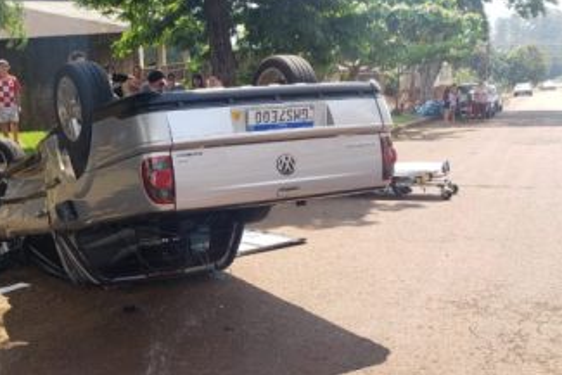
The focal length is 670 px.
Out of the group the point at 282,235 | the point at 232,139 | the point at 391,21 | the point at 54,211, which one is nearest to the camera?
the point at 232,139

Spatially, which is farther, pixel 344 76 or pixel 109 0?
pixel 344 76

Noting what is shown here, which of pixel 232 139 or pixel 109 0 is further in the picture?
pixel 109 0

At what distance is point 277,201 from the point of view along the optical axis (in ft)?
13.8

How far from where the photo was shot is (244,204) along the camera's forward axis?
13.5ft

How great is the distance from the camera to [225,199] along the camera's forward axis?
4.02 metres

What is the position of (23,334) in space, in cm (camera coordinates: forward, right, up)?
(454, -183, -105)

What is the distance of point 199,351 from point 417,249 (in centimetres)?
319

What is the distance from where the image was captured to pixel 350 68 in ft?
91.0

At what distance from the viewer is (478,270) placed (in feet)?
20.0

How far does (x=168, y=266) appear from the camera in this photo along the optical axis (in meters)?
5.20

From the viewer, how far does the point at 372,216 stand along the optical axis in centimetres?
846

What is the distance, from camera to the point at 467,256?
6548mm

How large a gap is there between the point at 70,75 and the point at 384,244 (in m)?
3.86

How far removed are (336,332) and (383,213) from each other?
4.26 m

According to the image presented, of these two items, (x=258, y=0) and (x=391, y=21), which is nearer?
(x=258, y=0)

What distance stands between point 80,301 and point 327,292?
6.55 ft

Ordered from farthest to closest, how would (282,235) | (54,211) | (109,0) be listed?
(109,0) > (282,235) > (54,211)

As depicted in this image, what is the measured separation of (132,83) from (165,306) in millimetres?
4385

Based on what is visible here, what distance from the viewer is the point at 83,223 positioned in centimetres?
443

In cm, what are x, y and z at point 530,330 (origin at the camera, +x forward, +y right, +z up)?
(466, 164, -96)

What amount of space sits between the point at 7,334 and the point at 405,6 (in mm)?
24773

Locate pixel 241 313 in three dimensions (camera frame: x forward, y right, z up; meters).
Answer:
(4.93, -0.30, -0.94)
